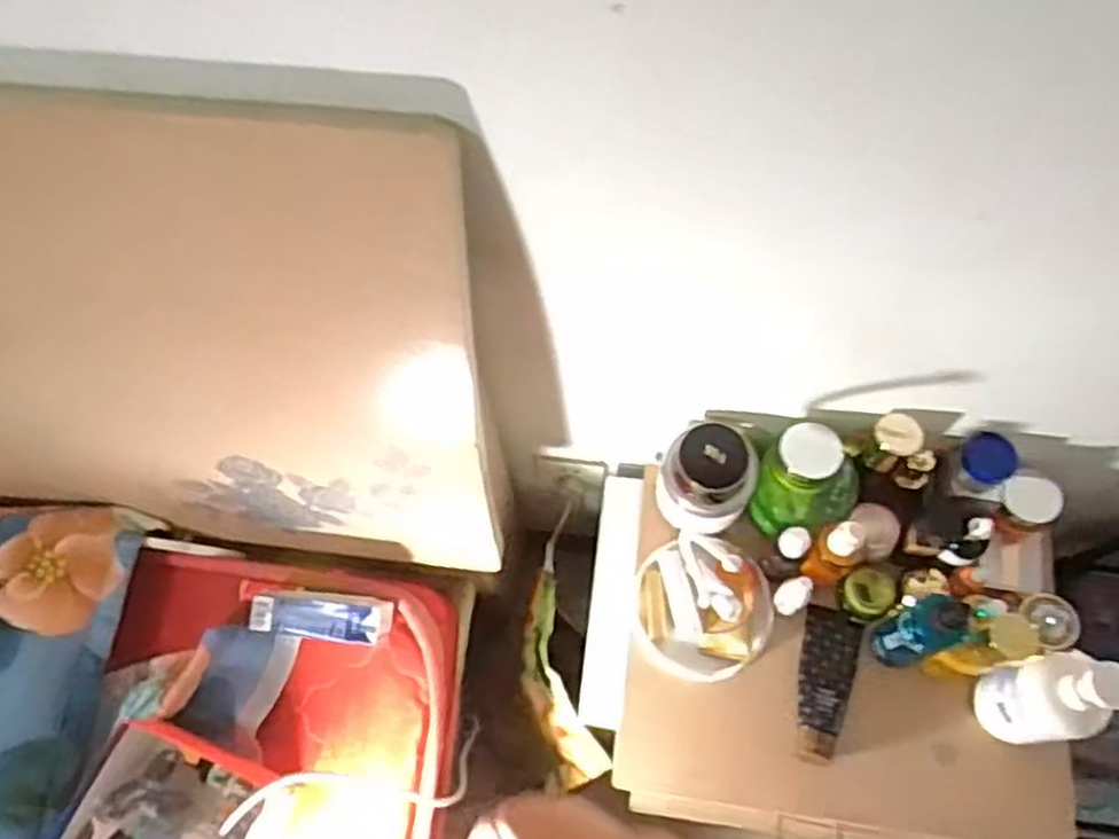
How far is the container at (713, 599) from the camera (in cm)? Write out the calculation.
Endpoints: (702, 535), (702, 683)
True size ≈ 15.6 cm
Size in pixels = 683 - 535 = 148 px
Focal length ≈ 860 px
Distance from the camera = focal length × true size / size in pixels = 860 × 15.6 / 148 = 90.6 cm
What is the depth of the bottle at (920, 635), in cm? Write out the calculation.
Endpoints: (872, 652), (969, 606)
True size ≈ 10.5 cm
Size in pixels = √((969 - 872)² + (652 - 606)²) = 107 px
Distance from the camera = focal length × true size / size in pixels = 860 × 10.5 / 107 = 84.4 cm
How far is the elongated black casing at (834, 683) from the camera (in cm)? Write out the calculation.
Endpoints: (837, 609), (810, 760)
True size ≈ 15.9 cm
Size in pixels = √((837 - 810)² + (760 - 609)²) = 153 px
Distance from the camera = focal length × true size / size in pixels = 860 × 15.9 / 153 = 89.4 cm
